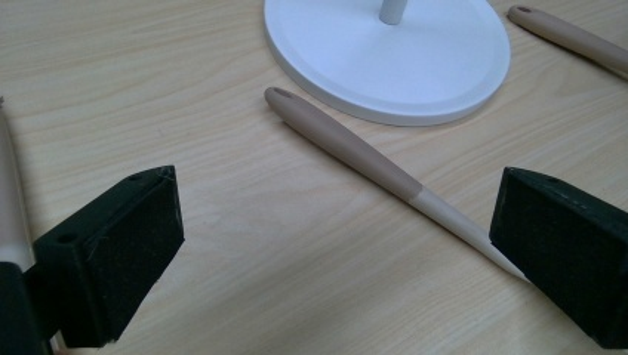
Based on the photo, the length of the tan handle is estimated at 12 cm.
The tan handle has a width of 2 cm.
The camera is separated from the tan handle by 20 cm.
